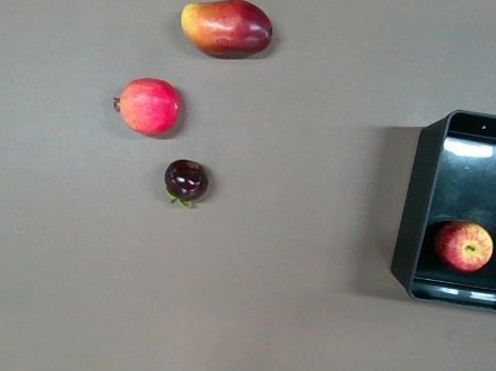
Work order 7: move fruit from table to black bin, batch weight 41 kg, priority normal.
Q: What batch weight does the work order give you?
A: 41 kg
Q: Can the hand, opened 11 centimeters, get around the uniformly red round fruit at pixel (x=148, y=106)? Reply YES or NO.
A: YES.
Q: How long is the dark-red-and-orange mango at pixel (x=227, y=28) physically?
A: Roughly 11.9 centimeters at its longest.
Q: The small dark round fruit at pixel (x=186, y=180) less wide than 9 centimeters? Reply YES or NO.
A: YES.
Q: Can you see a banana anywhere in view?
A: No, there is no banana in view.
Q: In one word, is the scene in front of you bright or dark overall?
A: Bright
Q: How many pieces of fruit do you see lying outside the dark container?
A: Three pieces
